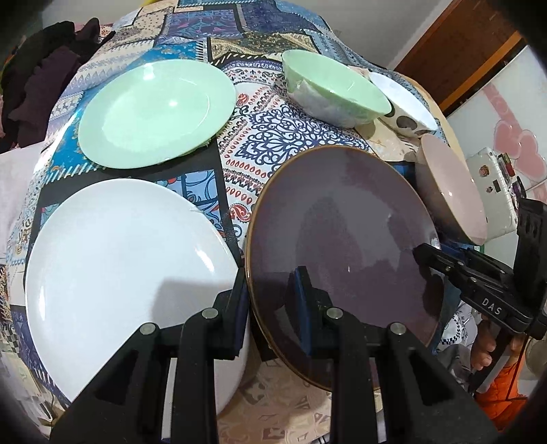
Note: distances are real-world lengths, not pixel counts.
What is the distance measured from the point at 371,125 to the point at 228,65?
0.20 meters

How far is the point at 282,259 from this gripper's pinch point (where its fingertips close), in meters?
0.01

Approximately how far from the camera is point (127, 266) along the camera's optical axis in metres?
0.12

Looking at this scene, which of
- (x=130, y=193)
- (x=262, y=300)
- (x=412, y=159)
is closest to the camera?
(x=262, y=300)

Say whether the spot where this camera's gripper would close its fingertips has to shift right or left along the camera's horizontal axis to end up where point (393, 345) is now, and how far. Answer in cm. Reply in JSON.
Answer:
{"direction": "right", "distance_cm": 4.3}

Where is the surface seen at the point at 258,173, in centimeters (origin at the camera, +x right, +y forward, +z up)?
(-1.2, 15.9, 3.7)

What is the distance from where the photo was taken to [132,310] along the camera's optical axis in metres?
0.11

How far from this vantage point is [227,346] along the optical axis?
6.5cm

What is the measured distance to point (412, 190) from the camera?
17.4 centimetres

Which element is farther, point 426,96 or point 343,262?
point 426,96

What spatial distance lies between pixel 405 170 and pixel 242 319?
0.780 ft

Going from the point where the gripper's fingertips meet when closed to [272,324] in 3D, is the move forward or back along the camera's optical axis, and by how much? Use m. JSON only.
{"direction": "back", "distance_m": 0.031}

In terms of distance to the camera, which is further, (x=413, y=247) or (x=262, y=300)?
(x=413, y=247)

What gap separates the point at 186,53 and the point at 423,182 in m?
0.36

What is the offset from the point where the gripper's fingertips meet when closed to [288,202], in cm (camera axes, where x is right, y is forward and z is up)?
(0.9, 0.8, 4.7)

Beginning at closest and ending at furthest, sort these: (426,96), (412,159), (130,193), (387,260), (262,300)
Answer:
(262,300)
(130,193)
(387,260)
(412,159)
(426,96)

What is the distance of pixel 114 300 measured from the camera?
0.360 ft

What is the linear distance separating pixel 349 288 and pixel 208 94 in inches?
9.21

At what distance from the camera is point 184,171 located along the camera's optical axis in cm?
16.0

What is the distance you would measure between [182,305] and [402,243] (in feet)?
0.62

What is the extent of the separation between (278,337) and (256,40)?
42.4cm

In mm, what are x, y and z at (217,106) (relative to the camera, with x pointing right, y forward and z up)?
(-58, 187, 118)

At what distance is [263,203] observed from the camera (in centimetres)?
12.8

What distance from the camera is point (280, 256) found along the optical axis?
125 millimetres

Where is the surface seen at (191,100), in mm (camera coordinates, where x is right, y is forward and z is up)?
(-91, 190, 132)

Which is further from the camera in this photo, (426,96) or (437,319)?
(426,96)

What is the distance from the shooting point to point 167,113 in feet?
0.59
